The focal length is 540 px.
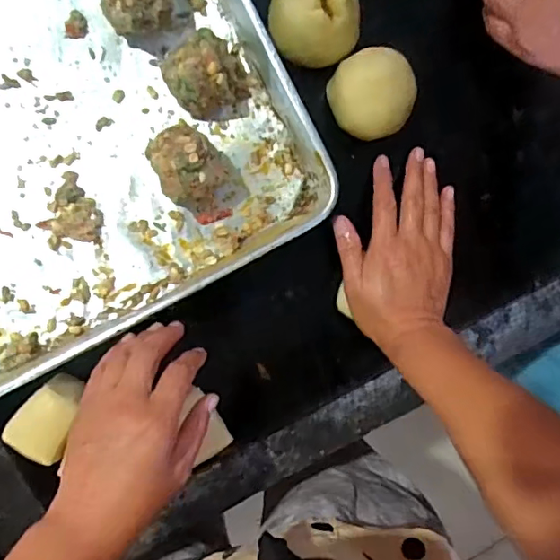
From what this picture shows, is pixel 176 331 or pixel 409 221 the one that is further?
pixel 409 221

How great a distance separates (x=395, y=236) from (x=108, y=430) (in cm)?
27.2

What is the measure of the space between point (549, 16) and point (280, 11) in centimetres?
21.7

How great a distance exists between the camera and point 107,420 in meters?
0.351

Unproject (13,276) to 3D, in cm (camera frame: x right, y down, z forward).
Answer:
(-21.8, -0.3, 44.6)

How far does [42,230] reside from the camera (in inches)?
17.65

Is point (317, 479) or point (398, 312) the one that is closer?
point (398, 312)

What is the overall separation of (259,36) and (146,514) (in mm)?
357

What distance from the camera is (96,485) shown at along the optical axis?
340 mm

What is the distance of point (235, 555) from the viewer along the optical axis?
1.461 feet

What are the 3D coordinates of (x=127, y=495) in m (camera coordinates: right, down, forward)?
(-0.094, 0.133, 0.335)

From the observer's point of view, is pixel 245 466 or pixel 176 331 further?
pixel 245 466

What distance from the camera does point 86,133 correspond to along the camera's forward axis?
45.6 centimetres

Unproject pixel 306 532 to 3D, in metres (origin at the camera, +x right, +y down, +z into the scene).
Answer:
(0.022, 0.207, 0.446)

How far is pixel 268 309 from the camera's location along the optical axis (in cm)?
50.4

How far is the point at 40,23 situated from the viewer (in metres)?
0.442

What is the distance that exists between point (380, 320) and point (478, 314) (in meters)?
0.141

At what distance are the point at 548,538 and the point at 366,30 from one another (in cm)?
43.9

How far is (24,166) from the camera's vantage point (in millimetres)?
449

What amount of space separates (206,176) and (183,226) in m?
0.060

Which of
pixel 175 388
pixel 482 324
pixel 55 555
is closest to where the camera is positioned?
pixel 55 555

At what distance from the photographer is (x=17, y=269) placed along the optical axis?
445mm

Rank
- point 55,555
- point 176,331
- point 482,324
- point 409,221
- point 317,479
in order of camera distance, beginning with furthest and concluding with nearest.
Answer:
point 317,479, point 482,324, point 409,221, point 176,331, point 55,555
